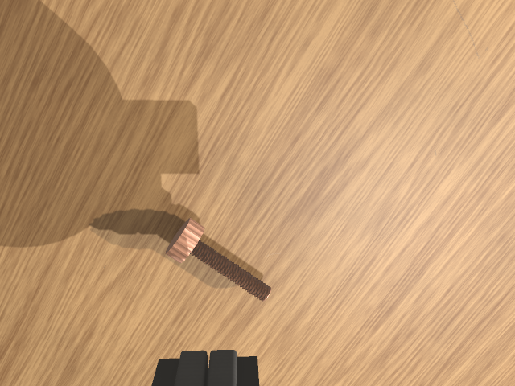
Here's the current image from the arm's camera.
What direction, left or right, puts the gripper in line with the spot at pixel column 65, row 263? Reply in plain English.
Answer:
Left!
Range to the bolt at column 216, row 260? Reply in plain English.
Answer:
I'd say 18.5 centimeters.
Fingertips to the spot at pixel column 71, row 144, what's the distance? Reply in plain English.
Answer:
My estimate: 11.5 centimeters.
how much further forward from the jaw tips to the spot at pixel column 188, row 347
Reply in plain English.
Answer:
Looks like 7.5 centimeters.
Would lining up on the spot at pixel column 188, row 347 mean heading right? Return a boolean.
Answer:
false
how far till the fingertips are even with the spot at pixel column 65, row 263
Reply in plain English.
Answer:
7.6 centimeters forward.
